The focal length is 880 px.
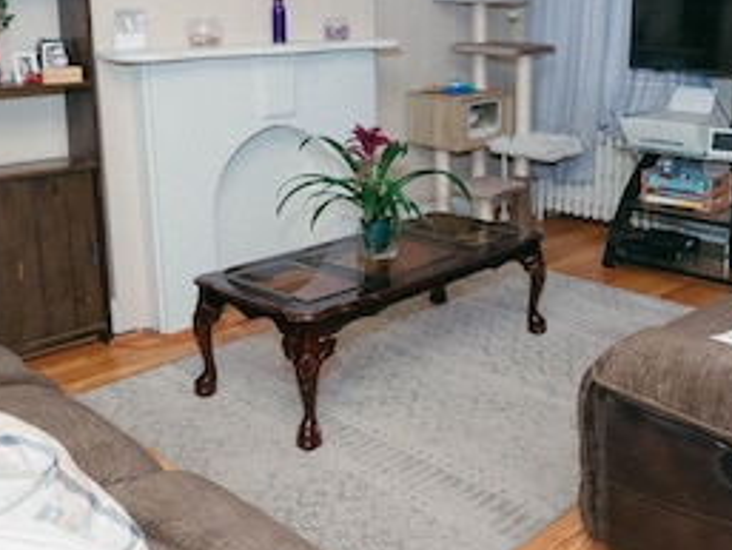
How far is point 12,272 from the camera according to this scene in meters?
3.32

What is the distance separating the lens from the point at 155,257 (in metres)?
3.59

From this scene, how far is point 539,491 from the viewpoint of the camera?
7.98 ft

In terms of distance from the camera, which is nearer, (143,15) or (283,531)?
(283,531)

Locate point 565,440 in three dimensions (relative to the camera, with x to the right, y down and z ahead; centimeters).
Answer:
(61, 49, 268)

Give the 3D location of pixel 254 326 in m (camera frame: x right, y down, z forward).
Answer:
(-0.44, 0.19, 3.72)

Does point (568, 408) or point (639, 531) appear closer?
point (639, 531)

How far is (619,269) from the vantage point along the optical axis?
13.9ft

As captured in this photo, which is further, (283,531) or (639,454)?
(639,454)

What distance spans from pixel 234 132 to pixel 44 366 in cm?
113

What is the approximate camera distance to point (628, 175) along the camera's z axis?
4.71 meters

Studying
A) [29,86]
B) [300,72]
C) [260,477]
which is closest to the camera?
[260,477]

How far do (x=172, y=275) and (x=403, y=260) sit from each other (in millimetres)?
1098

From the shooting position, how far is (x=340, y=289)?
9.00 ft

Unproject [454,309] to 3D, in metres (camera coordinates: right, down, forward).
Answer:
(0.38, 0.13, 3.74)

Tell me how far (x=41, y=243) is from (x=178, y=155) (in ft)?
1.93

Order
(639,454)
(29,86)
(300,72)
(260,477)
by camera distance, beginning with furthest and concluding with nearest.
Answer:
(300,72), (29,86), (260,477), (639,454)

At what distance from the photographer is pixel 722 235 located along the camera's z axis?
4.43m

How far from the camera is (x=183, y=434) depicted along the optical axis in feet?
9.30

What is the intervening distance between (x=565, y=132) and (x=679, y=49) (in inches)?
37.3

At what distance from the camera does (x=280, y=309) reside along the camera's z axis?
2.61m

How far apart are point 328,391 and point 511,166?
7.76 feet

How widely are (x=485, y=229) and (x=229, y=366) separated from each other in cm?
106
